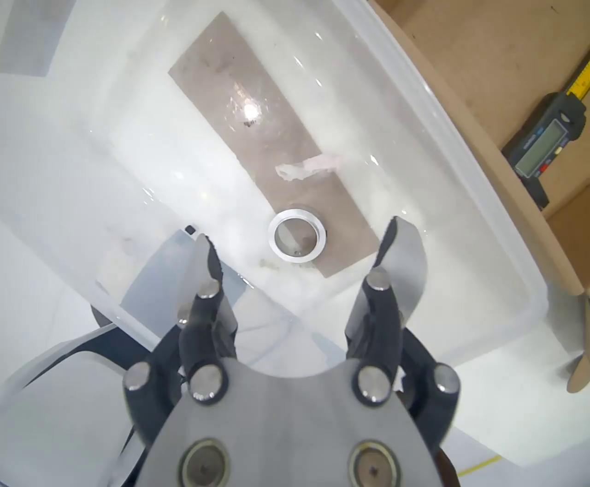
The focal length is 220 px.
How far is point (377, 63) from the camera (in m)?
0.143
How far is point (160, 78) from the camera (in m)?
0.161
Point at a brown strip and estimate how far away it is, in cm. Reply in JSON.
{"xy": [220, 73], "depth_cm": 15.6}
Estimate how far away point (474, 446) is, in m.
0.309
